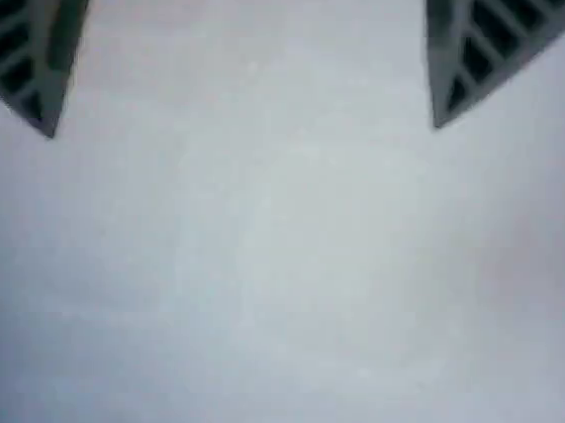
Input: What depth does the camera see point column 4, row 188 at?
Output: around 23.1 centimeters
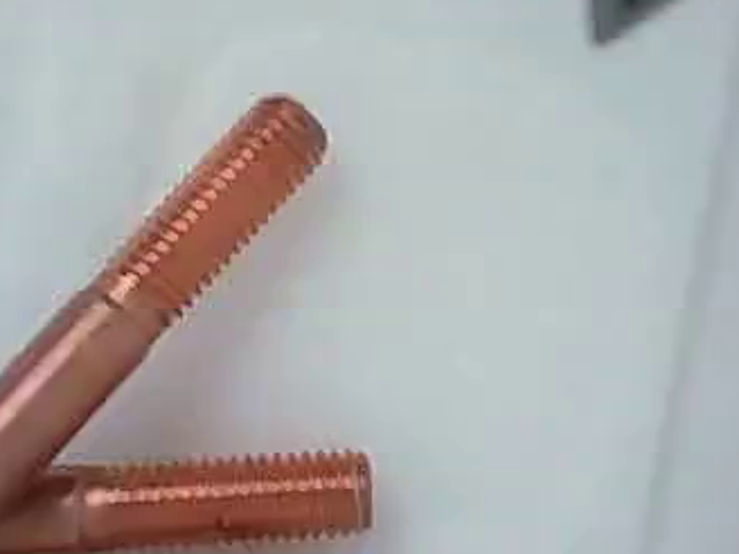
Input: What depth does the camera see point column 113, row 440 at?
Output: around 24.7 centimeters
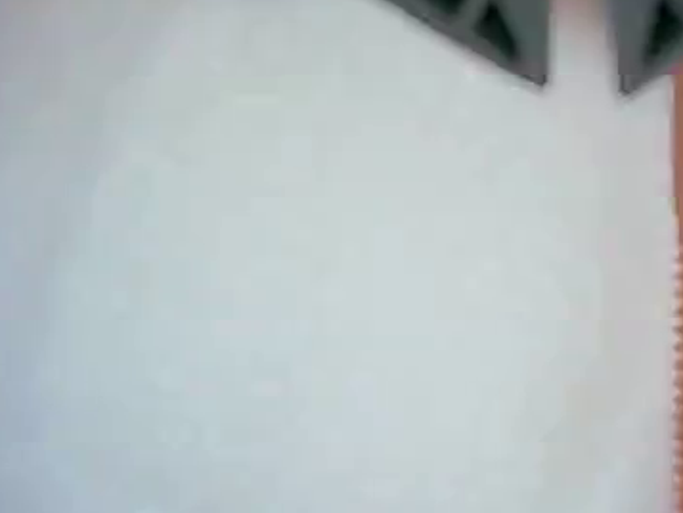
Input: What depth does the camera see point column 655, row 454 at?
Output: around 20.7 centimeters
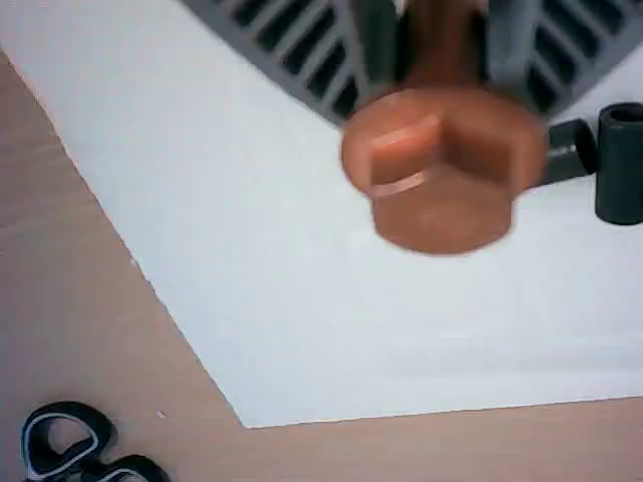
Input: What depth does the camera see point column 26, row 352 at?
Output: around 24.9 centimeters
